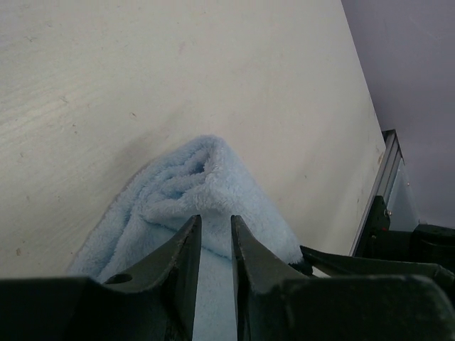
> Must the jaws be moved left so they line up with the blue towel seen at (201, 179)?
Yes
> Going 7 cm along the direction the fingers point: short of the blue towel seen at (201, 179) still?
No
